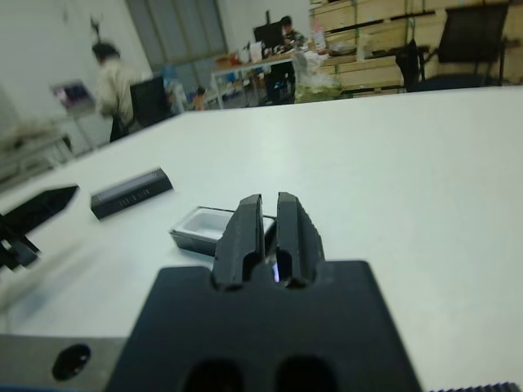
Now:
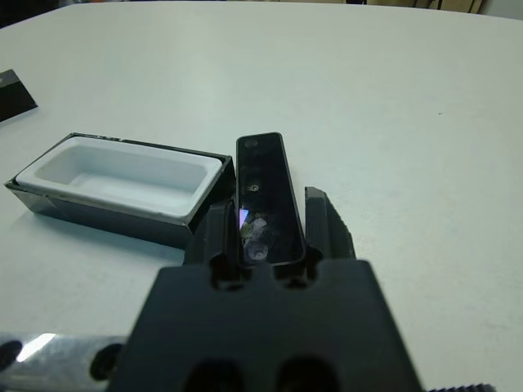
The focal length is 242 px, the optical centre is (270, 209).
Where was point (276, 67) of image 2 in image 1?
[316, 160]
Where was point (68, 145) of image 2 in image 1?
[196, 213]
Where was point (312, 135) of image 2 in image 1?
[331, 206]
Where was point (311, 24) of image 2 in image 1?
[347, 125]
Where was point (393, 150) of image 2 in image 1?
[382, 215]
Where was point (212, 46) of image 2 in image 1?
[276, 148]
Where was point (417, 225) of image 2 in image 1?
[385, 260]
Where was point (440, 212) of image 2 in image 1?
[402, 253]
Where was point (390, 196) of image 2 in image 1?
[372, 243]
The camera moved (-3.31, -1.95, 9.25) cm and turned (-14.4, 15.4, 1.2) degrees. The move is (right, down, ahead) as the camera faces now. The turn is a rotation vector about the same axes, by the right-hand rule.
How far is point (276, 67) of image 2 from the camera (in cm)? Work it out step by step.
Match in image 1: (316, 160)
Lens distortion: small
Corrected for the turn = (316, 160) rotated by (14.4, -15.4, -1.2) degrees = (249, 92)
Parallax in x = 249 − 276 = -27 px
Pixels from centre = 249 − 270 = -21 px
Depth = (focal length × move right − pixels from centre × move ahead) / parallax = (242 × (-3.31) − (-21) × 9.25) / (-27) = (-801.02 − (-194.25)) / (-27) = -606.77 / (-27) = 22.5 cm
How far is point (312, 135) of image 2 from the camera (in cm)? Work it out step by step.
Match in image 1: (331, 206)
Lens distortion: small
Corrected for the turn = (331, 206) rotated by (14.4, -15.4, -1.2) degrees = (265, 144)
Parallax in x = 265 − 312 = -47 px
Pixels from centre = 265 − 270 = -5 px
Depth = (focal length × move right − pixels from centre × move ahead) / parallax = (242 × (-3.31) − (-5) × 9.25) / (-47) = (-801.02 − (-46.25)) / (-47) = -754.77 / (-47) = 16.1 cm
